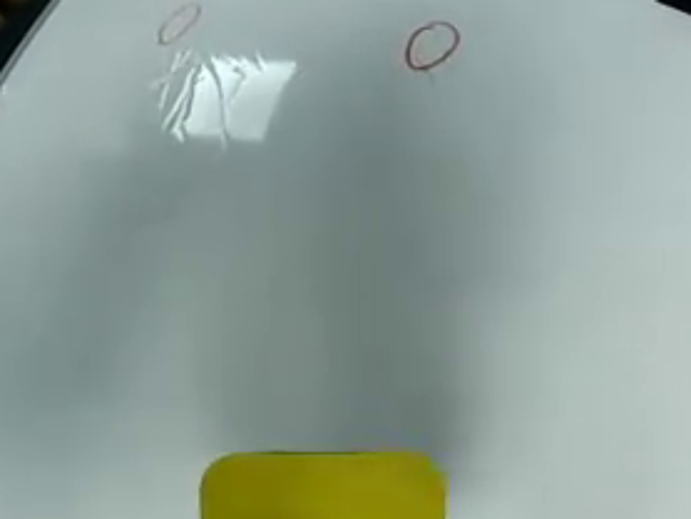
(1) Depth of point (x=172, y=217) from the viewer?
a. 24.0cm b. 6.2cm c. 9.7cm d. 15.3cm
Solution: a
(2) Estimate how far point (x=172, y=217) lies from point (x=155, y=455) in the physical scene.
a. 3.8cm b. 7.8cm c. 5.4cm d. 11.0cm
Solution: d
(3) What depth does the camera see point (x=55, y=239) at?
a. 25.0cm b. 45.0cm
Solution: a
